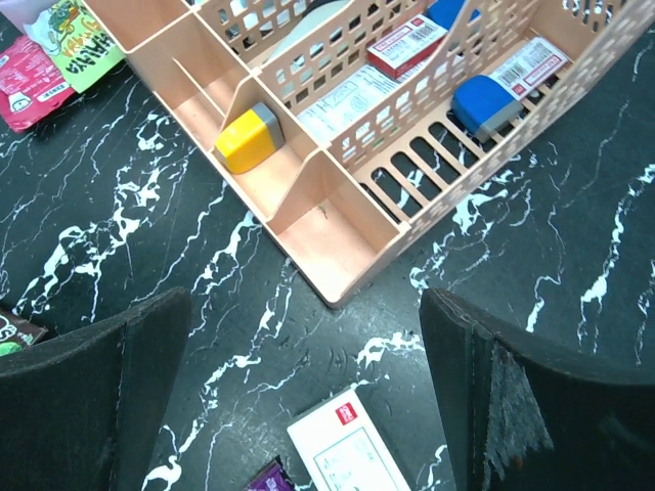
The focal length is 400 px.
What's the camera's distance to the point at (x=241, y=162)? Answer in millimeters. I'd say 323 millimeters.
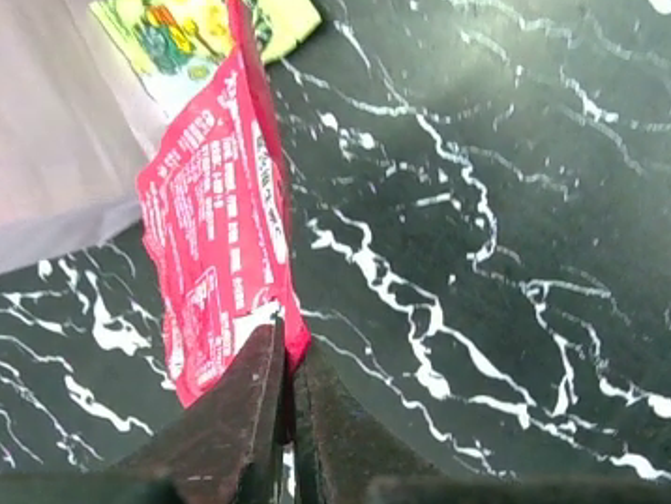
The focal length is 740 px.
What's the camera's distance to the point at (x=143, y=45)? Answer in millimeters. I'd say 375 millimeters.
